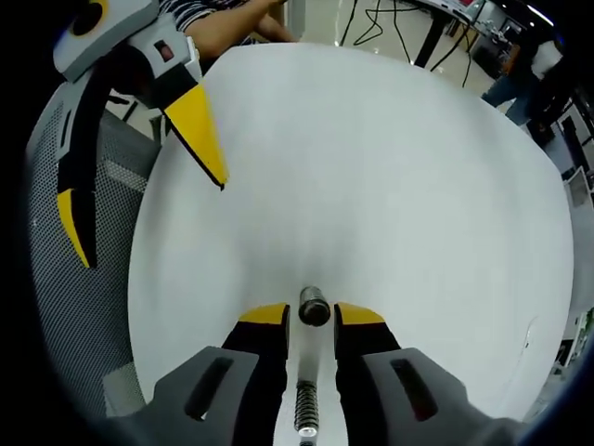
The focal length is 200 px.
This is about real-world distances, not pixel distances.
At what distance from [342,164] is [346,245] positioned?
2.79 inches

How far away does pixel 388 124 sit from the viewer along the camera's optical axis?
182 mm

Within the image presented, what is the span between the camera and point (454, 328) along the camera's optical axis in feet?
0.419

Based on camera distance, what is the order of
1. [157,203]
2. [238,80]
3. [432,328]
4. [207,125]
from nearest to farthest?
[207,125]
[432,328]
[157,203]
[238,80]

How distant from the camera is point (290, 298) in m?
0.138

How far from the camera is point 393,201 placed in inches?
6.26

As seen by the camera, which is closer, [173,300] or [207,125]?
[207,125]

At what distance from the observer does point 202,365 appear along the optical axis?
1.78 inches

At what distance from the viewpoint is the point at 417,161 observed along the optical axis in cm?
17.1

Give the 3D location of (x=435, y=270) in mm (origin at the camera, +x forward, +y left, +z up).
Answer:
(143, -118, -44)

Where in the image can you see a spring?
[305, 404]

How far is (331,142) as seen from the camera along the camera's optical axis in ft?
0.567

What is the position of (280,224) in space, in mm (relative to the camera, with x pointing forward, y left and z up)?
(153, 18, -2)

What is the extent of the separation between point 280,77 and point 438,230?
0.250m

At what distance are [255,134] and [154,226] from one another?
0.443 feet

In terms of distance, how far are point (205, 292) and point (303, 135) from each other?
6.46 inches

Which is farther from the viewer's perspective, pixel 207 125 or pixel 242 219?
pixel 242 219

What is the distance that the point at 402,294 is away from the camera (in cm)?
13.9
